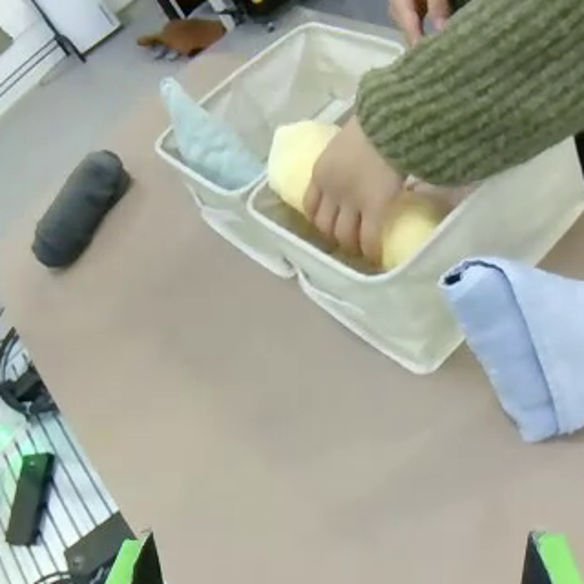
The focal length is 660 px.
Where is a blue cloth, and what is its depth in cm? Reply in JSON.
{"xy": [210, 146], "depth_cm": 75.1}
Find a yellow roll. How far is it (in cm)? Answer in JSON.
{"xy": [402, 227], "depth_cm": 55.1}
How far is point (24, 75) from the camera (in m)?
3.805
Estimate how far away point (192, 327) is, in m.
0.793
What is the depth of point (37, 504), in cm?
93.5
